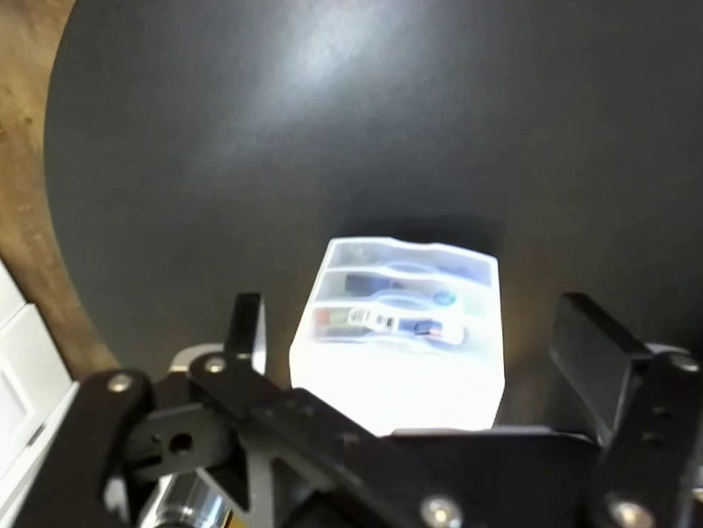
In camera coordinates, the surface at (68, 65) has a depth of 50.9 centimetres.
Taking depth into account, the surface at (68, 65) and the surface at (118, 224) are 18.5 centimetres apart.
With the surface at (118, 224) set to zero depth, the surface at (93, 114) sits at -8.3 centimetres.
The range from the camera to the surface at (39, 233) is 170.5 centimetres.
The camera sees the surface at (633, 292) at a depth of 54.9 centimetres.
